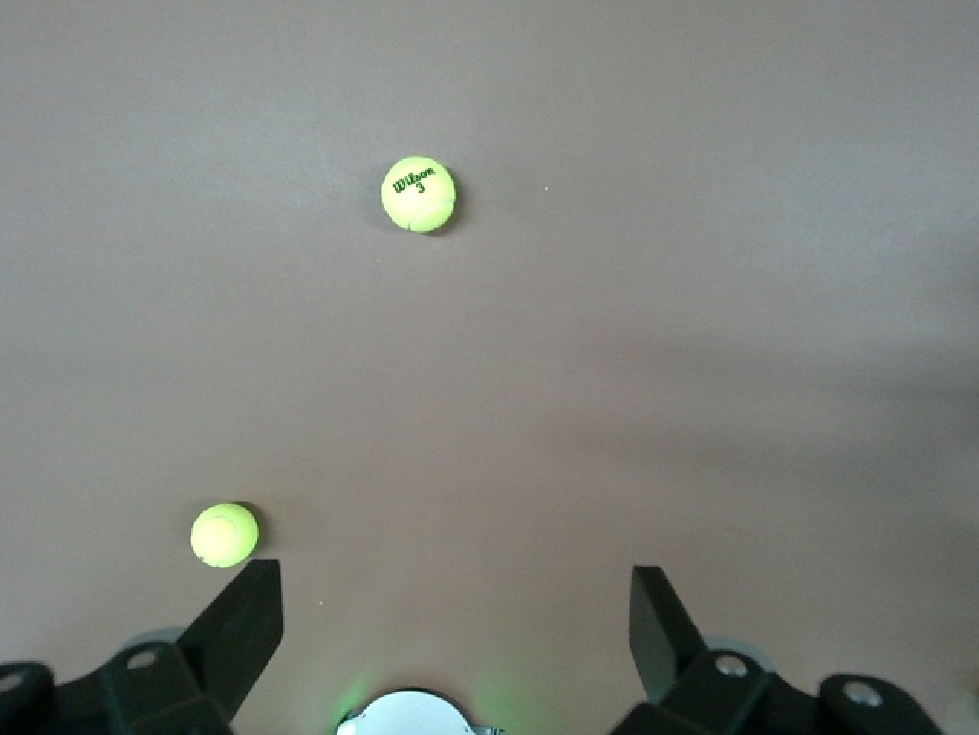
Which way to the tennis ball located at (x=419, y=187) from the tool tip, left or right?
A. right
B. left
B
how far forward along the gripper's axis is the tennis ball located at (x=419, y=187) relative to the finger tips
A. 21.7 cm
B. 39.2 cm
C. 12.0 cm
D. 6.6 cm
B
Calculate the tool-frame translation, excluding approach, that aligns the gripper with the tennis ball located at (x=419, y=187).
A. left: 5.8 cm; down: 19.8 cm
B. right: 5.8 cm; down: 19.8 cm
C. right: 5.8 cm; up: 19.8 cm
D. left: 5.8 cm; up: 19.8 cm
D
